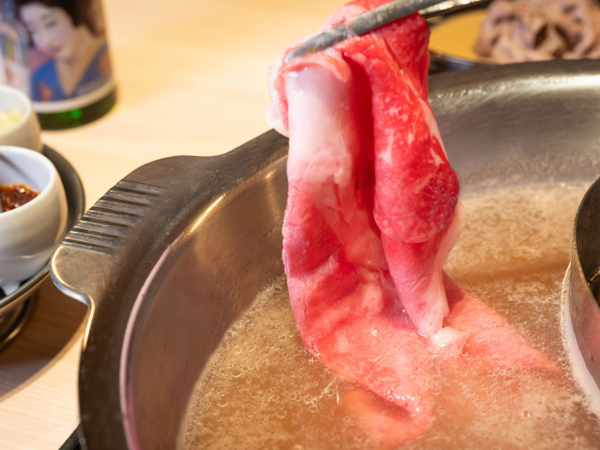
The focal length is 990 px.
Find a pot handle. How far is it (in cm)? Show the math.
Pixel: (149, 216)
Edge pixels: (54, 282), (271, 130)
Size in pixels = √((271 − 54)² + (282 − 130)²) = 265 px
Actual size ≈ 10.7 cm
Depth = focal length × actual size / size in pixels = 990 × 10.7 / 265 = 40.0 cm
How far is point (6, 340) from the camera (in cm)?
44.0
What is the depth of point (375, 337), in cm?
42.4
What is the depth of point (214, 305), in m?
0.43
